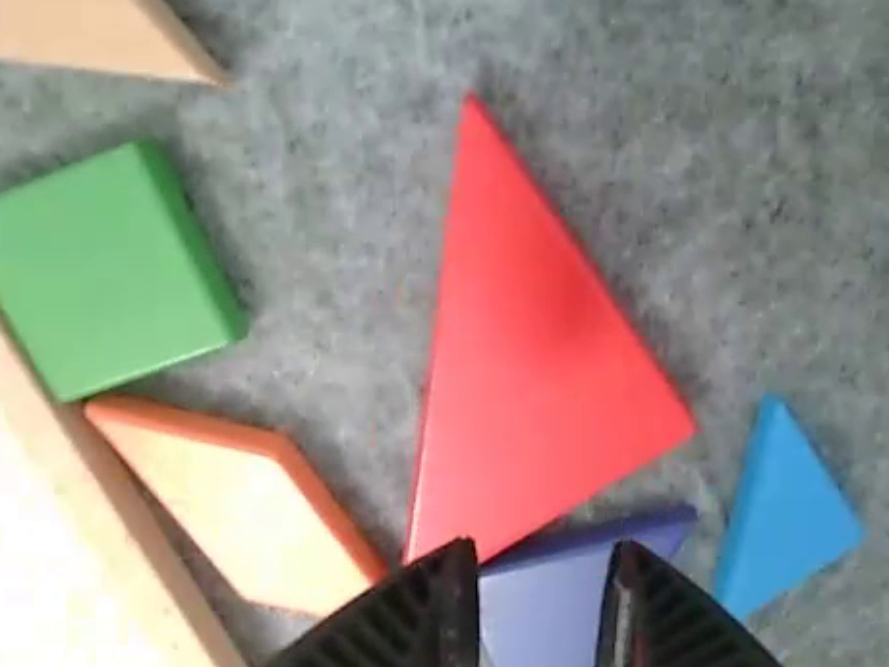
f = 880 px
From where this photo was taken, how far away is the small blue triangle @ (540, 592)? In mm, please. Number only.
177
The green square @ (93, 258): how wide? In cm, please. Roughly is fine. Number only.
4
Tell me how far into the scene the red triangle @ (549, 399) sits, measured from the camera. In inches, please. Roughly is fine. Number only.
6
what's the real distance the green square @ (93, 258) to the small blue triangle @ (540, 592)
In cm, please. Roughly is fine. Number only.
10
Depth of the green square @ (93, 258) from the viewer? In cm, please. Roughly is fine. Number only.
15
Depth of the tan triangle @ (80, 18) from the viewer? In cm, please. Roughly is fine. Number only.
13
